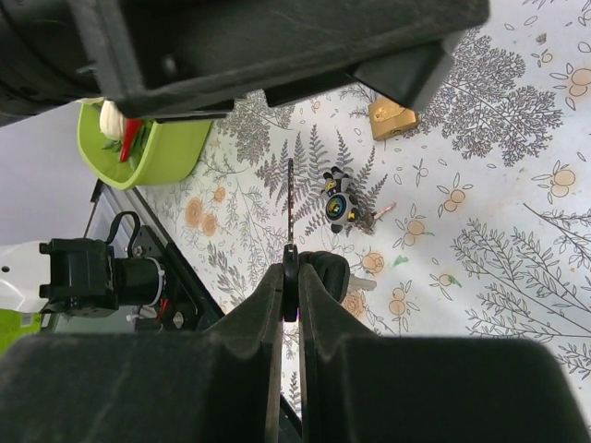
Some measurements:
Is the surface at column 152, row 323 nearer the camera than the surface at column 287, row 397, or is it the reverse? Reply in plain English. Should be the surface at column 287, row 397.
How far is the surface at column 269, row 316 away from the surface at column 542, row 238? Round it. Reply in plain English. My estimate is 20cm.
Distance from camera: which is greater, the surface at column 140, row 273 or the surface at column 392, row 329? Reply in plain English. The surface at column 140, row 273 is deeper.
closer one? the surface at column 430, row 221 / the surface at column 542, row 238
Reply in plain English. The surface at column 542, row 238 is the nearer one.
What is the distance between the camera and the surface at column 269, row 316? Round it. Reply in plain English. It's 9cm away.
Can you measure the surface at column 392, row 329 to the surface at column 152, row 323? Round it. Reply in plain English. 36cm
